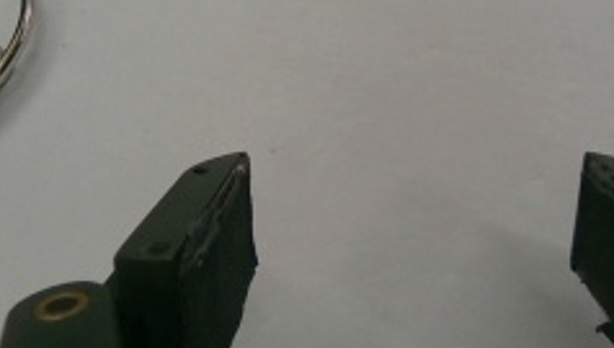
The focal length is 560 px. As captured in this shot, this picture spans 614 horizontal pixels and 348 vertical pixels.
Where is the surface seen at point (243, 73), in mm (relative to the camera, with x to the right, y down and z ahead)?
(-17, -28, 159)

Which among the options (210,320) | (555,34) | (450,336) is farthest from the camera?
(555,34)

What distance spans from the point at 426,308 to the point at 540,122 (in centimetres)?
5.4

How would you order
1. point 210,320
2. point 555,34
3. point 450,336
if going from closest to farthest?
point 210,320
point 450,336
point 555,34

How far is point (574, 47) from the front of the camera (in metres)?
0.140

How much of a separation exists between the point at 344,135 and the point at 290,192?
0.020 metres

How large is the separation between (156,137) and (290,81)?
0.039m

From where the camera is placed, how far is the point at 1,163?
0.534 ft

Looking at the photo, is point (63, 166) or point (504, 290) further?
point (63, 166)

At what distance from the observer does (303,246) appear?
0.133 metres

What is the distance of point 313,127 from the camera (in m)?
0.147

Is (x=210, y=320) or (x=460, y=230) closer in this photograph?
(x=210, y=320)

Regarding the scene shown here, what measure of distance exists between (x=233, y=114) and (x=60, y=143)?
0.161 feet

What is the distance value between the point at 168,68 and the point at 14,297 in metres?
0.071

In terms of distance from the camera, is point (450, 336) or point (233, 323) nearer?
point (233, 323)

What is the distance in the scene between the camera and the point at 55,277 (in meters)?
0.144

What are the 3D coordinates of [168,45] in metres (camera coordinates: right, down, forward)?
(-0.040, -0.038, 0.169)

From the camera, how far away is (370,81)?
0.488 feet

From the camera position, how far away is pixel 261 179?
0.470 ft

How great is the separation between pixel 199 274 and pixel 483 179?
82 millimetres

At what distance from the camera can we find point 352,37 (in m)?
0.156

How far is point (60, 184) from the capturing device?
15.6cm

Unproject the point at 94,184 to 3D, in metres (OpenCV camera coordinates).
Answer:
(-0.055, 0.003, 0.153)
